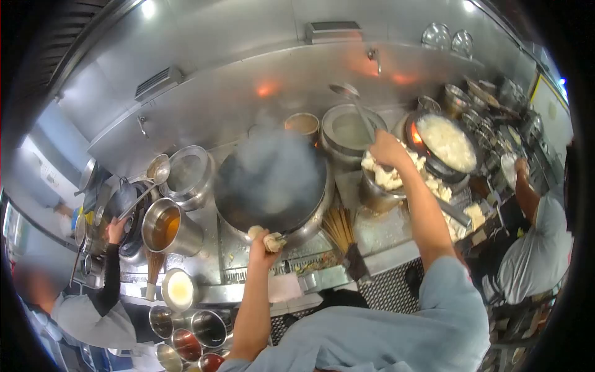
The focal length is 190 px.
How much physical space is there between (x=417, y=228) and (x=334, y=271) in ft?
1.313

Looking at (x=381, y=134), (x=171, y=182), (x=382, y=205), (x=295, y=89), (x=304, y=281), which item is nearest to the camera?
(x=381, y=134)

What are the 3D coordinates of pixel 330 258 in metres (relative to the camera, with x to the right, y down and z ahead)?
(0.168, 0.282, 0.707)

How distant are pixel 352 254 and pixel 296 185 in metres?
0.314

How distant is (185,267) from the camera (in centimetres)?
72.2

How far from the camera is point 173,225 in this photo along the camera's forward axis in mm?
727

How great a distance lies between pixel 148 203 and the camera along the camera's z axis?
0.822m

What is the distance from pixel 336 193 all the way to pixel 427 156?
1.584 feet

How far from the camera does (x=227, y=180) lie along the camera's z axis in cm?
68.5

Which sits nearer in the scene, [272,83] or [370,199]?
[370,199]

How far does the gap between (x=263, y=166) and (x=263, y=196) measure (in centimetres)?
10.7

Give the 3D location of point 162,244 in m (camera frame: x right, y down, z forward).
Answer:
(-0.569, 0.254, 0.689)

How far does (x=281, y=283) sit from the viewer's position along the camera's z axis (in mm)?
635

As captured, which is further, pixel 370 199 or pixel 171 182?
pixel 171 182

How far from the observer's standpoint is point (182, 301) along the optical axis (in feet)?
1.842

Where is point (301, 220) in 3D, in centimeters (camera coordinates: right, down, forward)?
(4.2, 10.6, 62.3)

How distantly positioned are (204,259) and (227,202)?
12.18 inches

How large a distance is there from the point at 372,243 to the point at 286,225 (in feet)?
1.178

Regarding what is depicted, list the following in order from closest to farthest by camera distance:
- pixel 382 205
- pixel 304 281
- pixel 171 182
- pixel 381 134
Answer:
pixel 381 134
pixel 304 281
pixel 382 205
pixel 171 182

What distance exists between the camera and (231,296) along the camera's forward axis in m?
0.657

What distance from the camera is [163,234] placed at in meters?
0.697

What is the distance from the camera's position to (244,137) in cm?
79.7

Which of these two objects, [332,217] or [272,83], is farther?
[272,83]
